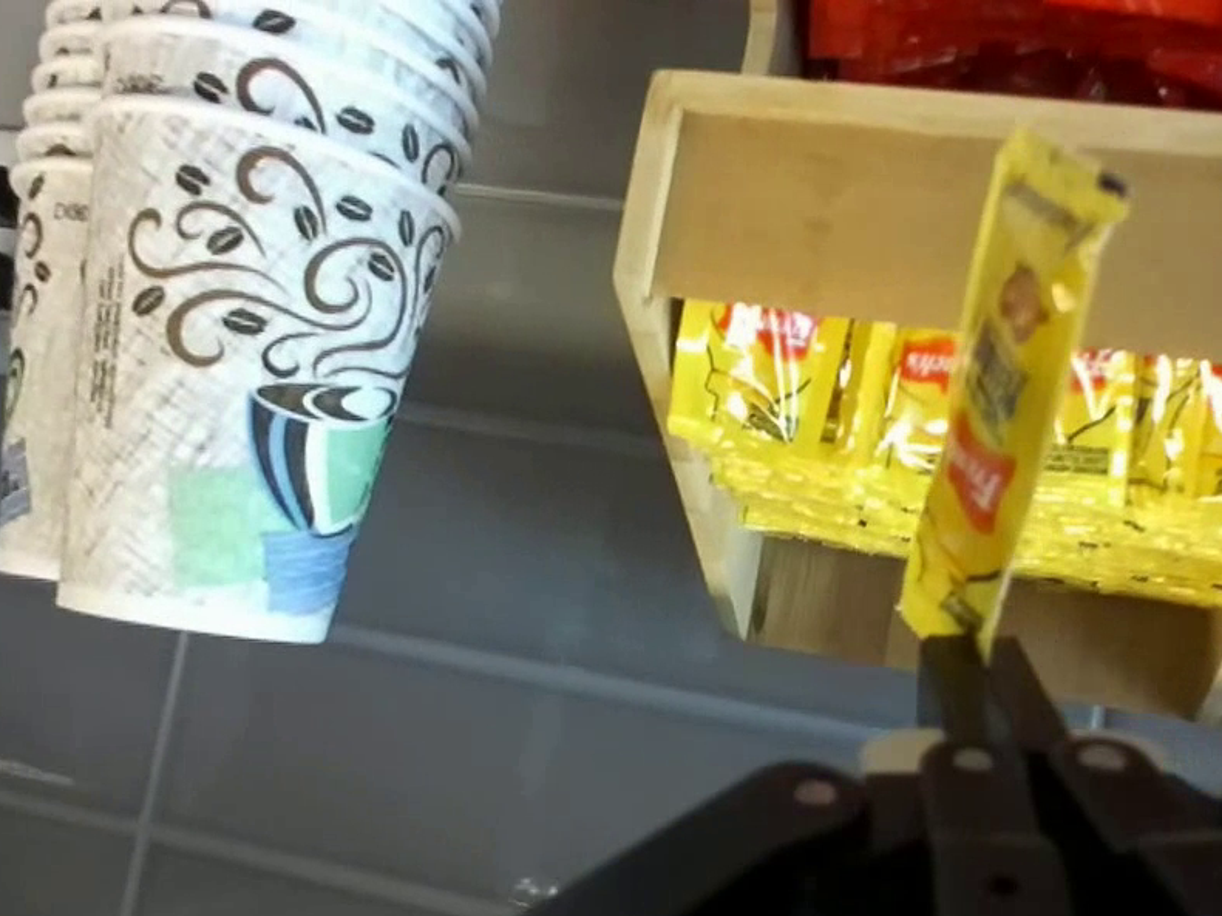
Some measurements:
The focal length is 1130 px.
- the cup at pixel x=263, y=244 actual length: 115 mm
